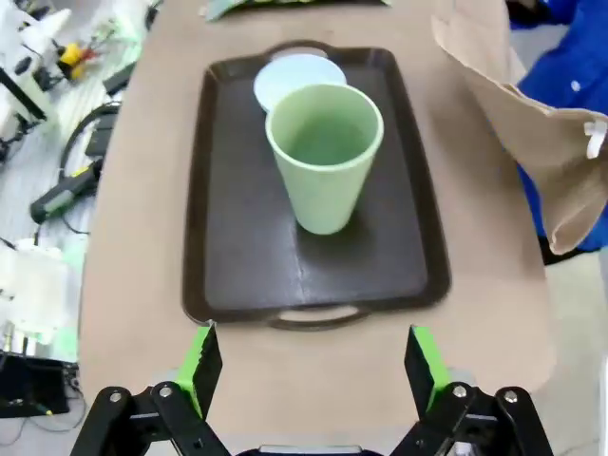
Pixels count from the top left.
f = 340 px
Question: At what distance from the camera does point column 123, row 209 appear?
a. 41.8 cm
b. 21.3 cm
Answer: a. 41.8 cm

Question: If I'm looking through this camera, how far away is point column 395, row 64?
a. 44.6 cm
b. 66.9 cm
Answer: a. 44.6 cm

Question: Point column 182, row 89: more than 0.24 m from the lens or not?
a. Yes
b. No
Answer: a. Yes

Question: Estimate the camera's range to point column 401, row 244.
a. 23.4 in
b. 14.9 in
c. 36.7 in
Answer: b. 14.9 in

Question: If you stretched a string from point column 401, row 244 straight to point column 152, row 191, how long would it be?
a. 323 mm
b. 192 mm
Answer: a. 323 mm

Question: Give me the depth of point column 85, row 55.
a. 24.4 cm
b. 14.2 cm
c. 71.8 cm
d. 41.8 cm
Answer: c. 71.8 cm

